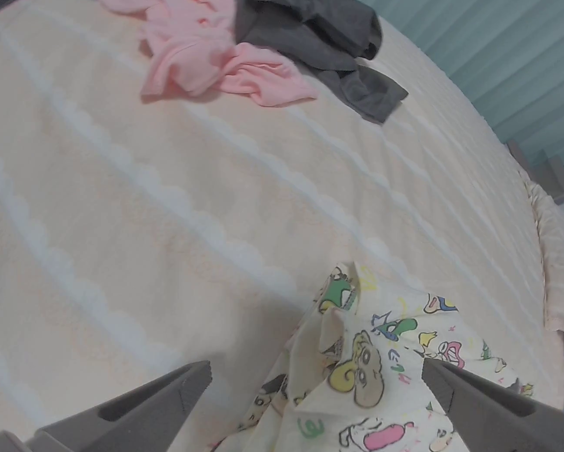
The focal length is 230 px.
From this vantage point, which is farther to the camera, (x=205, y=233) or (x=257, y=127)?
(x=257, y=127)

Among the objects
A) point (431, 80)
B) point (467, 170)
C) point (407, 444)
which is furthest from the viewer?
point (431, 80)

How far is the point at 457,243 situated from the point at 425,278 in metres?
0.103

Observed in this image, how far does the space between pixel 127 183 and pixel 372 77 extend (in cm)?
34.0

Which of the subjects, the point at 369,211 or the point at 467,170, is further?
the point at 467,170

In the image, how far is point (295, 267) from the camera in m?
0.154

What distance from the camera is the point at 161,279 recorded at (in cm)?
12.3

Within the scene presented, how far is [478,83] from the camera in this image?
0.862 meters

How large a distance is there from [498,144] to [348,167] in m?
1.052

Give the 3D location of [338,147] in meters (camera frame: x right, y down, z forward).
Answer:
(0.055, -0.081, 0.221)

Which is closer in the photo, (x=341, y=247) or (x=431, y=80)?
(x=341, y=247)

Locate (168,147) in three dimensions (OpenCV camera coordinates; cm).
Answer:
(-8.4, -5.9, 15.9)

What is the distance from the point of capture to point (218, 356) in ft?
0.381

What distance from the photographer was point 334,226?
0.585ft

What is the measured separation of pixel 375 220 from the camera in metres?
0.197

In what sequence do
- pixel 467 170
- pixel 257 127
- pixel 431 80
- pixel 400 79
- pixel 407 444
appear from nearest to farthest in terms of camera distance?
pixel 407 444 → pixel 257 127 → pixel 467 170 → pixel 400 79 → pixel 431 80

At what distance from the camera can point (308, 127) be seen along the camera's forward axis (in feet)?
0.715

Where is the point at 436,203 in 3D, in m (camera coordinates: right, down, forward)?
(0.199, -0.035, 0.253)

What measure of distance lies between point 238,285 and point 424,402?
151mm

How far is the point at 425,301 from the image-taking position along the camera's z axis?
0.531ft

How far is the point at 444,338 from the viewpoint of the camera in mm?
151

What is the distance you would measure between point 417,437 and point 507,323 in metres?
0.298

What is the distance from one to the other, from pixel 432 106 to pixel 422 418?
0.569 m
